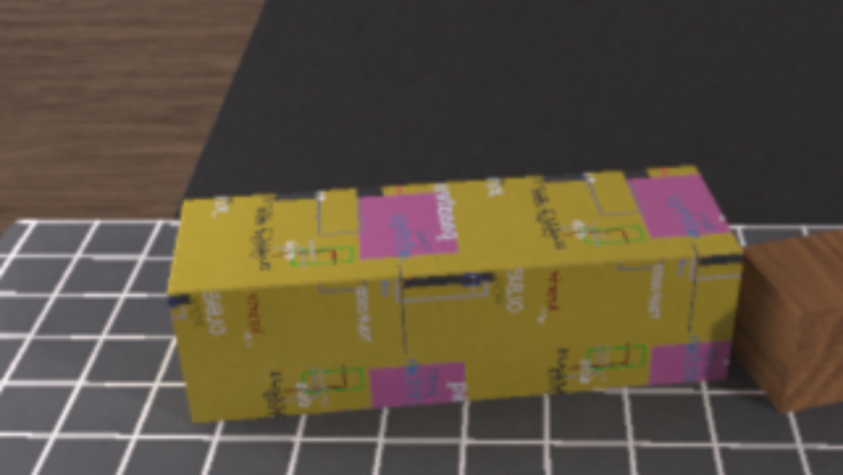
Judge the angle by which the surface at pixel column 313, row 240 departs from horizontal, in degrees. about 0 degrees
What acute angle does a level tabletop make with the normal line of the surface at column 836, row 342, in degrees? about 0 degrees
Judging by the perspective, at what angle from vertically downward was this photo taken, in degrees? about 58 degrees
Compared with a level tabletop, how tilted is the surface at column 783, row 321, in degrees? about 89 degrees
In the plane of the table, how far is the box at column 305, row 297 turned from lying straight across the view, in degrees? about 4 degrees
